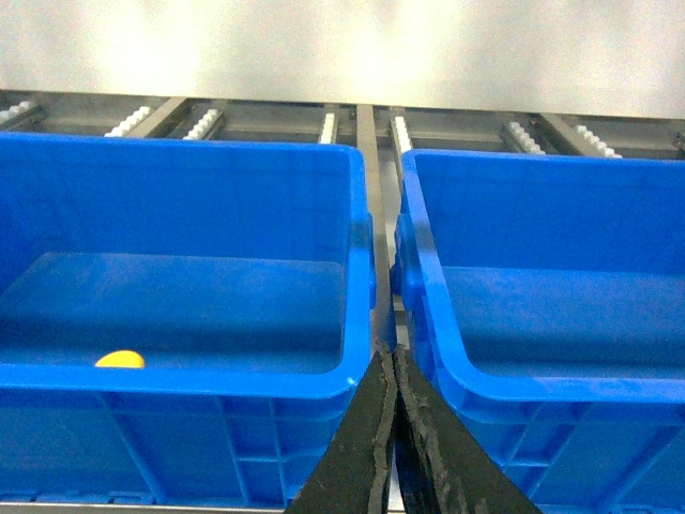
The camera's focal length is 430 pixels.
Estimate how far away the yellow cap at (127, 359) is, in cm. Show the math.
Physical span ≈ 3.1 cm
Edges: (100, 359), (143, 359)
Span in pixels = 143 - 100 = 43 px
Depth = focal length * physical span / span in pixels = 430 * 3.1 / 43 = 31.0 cm
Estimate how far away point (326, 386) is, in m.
0.22
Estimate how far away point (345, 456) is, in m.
0.07
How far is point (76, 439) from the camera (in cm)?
25.8
